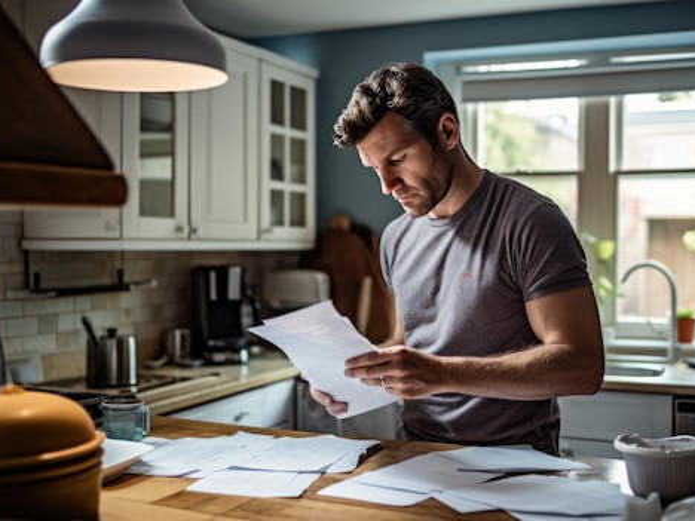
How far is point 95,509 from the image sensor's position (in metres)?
1.35

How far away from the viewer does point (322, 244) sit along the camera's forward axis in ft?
14.7

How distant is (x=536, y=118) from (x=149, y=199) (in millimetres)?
2073

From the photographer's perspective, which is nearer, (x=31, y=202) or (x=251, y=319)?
(x=31, y=202)

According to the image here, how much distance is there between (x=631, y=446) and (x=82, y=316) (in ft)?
7.95

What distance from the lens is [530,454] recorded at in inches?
69.3

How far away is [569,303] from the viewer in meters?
1.81

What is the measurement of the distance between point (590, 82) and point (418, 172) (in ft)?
7.96

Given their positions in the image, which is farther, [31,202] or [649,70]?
[649,70]

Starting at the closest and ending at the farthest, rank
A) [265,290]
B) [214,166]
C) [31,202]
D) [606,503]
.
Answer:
[31,202] < [606,503] < [214,166] < [265,290]

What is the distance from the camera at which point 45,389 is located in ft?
9.13

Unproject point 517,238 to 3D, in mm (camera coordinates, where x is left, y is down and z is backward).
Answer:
(-380, -50, -1929)

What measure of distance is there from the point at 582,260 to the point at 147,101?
6.61ft

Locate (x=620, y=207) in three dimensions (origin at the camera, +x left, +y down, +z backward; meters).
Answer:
(-1.35, -0.26, -4.27)

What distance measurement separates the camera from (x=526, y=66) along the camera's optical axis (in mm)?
4290

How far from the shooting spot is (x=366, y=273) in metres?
4.38

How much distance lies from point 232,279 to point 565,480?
262 centimetres

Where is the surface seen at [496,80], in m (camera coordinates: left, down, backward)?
(-0.75, -0.91, -4.35)

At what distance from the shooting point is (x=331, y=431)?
3.90 metres

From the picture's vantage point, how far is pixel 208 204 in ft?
12.0

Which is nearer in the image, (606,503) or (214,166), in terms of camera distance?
(606,503)

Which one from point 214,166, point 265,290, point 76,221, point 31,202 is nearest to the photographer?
point 31,202

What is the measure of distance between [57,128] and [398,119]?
39.7 inches
